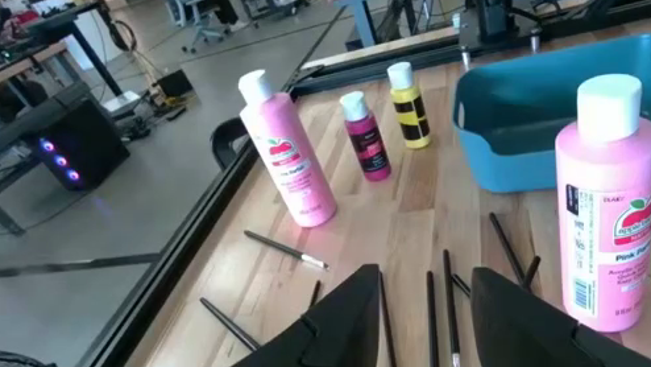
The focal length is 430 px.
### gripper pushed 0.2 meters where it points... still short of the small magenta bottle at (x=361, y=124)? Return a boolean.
True

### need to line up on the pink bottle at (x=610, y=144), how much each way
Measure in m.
right: 0.097, up: 0.019

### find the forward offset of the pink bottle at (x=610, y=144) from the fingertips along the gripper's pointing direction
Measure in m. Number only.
0.109

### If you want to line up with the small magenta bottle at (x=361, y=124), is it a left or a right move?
left

